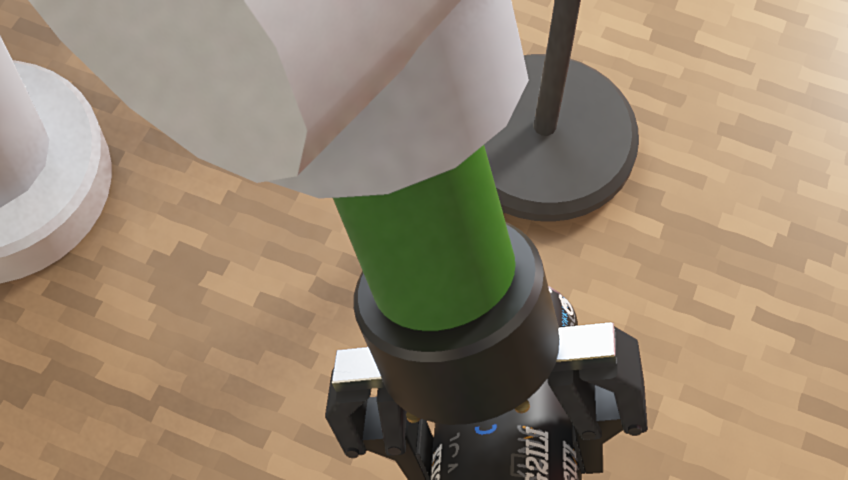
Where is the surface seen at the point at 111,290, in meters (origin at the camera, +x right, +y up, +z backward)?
(-0.172, -0.028, -0.647)

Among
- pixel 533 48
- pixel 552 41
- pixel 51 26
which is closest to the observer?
pixel 51 26

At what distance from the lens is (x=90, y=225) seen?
0.658 meters

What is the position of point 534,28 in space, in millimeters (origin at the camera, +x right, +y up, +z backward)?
(69, 132, -735)

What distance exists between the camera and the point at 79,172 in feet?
2.103

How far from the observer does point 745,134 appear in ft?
2.301

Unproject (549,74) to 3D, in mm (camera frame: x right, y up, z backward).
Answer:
(67, 89, -632)

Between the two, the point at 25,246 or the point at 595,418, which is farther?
the point at 25,246

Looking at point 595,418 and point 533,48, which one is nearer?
point 595,418

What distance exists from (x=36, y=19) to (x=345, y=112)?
55.4 centimetres

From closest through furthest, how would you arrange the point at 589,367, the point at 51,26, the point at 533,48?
the point at 51,26 < the point at 589,367 < the point at 533,48

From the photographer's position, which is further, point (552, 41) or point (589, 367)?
point (552, 41)

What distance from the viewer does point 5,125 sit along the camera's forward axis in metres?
0.590

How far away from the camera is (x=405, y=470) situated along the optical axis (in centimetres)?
41.5

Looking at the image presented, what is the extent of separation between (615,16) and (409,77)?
510 millimetres

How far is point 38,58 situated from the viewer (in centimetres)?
71.8

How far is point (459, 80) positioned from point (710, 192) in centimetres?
44.6

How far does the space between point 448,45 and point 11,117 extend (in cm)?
39.7

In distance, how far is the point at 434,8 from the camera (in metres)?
0.239

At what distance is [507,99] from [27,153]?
40.9 cm

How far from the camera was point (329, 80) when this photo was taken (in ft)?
0.721

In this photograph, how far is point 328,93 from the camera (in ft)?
0.726

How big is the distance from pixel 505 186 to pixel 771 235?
0.155 metres
